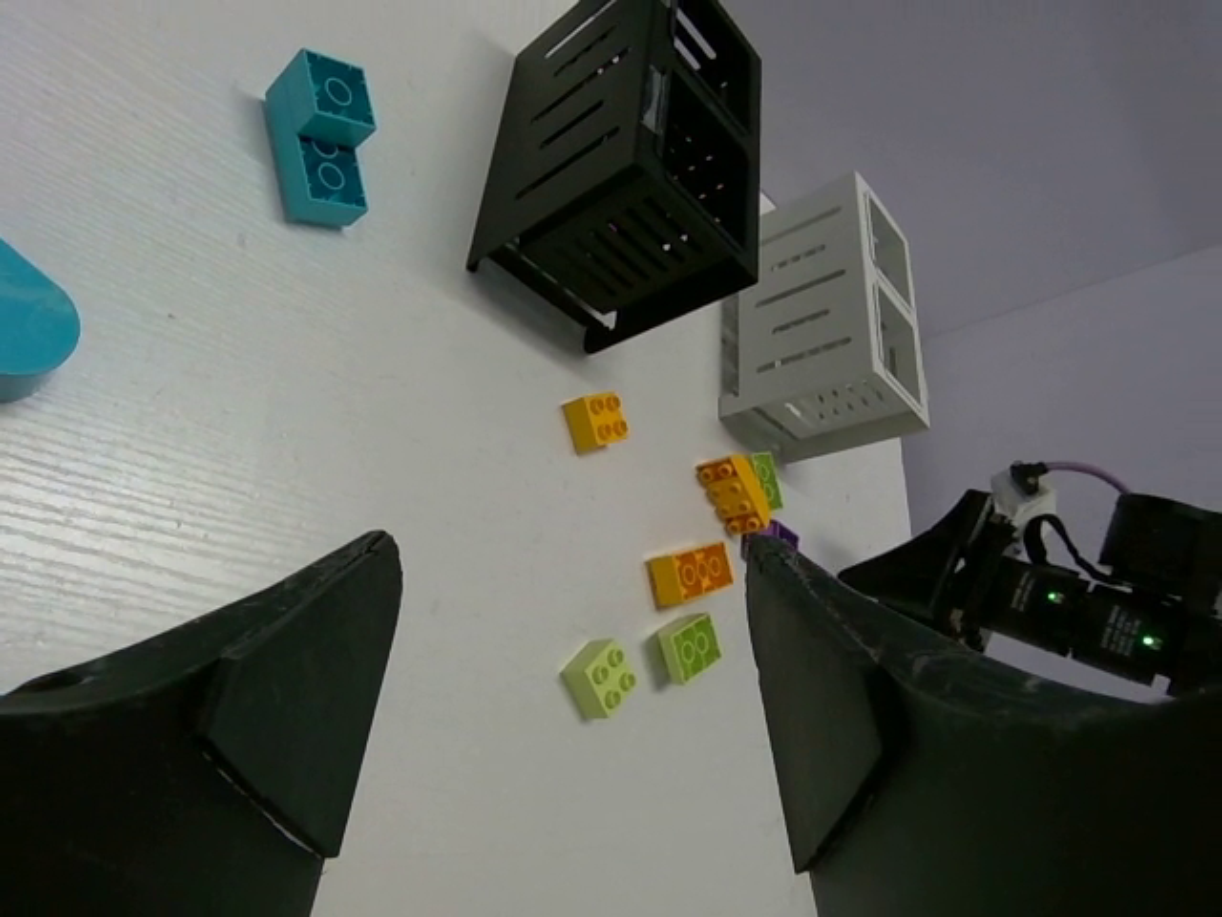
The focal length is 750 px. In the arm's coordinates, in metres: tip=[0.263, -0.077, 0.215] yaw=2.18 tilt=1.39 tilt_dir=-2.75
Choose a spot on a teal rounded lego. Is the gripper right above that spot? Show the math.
Teal rounded lego: at (41, 323)
Going straight down, the gripper lands at: (165, 653)
Offset right in the image ≈ -0.071 m
Offset up in the image ≈ 0.094 m
Image right, in the arm's axes = (cos(yaw), sin(yaw)) = (cos(2.18), sin(2.18)) = (-0.572, 0.820)
Image up, in the arm's axes = (-sin(yaw), cos(yaw)) = (-0.820, -0.572)
Move = offset right * image right + offset up * image up = -0.071 * (-0.572, 0.820) + 0.094 * (-0.820, -0.572) = (-0.036, -0.112) m
Goal = tip + move = (0.263, -0.077) + (-0.036, -0.112) = (0.227, -0.189) m
Distance to move = sqrt((-0.036)^2 + (-0.112)^2) = 0.118 m
Lined up (within 0.02 m)? 0.118 >= 0.02, so no
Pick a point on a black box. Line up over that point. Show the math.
Black box: at (621, 195)
Going straight down, the gripper lands at: (165, 653)
Offset right in the image ≈ 0.124 m
Offset up in the image ≈ 0.230 m
Image right, in the arm's axes = (cos(yaw), sin(yaw)) = (cos(2.18), sin(2.18)) = (-0.572, 0.820)
Image up, in the arm's axes = (-sin(yaw), cos(yaw)) = (-0.820, -0.572)
Move = offset right * image right + offset up * image up = 0.124 * (-0.572, 0.820) + 0.230 * (-0.820, -0.572) = (-0.260, -0.030) m
Goal = tip + move = (0.263, -0.077) + (-0.260, -0.030) = (0.003, -0.107) m
Distance to move = sqrt((-0.260)^2 + (-0.030)^2) = 0.262 m
Lined up to begin with (within 0.02 m)? 0.262 >= 0.02, so no
